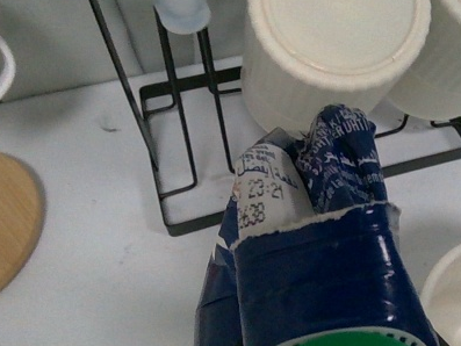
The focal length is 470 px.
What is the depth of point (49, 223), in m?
0.303
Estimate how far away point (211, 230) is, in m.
0.303
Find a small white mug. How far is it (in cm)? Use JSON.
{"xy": [339, 7], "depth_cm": 18.3}
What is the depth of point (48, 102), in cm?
36.2
